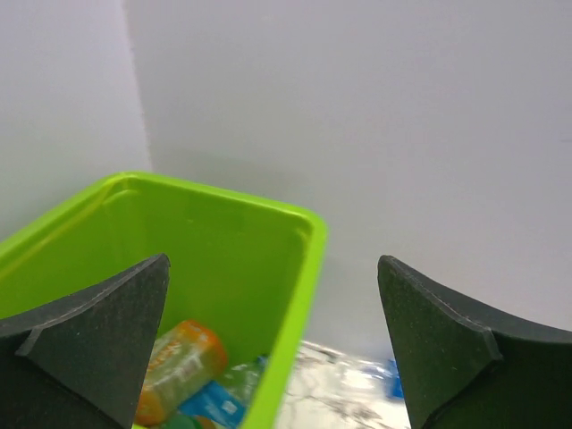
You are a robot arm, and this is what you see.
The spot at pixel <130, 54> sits 48.8 centimeters from the camera.
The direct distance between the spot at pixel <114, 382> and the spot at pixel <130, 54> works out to 50.6 centimeters.
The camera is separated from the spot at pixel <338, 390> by 64.2 centimeters.
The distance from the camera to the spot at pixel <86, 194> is 41.0 centimeters.
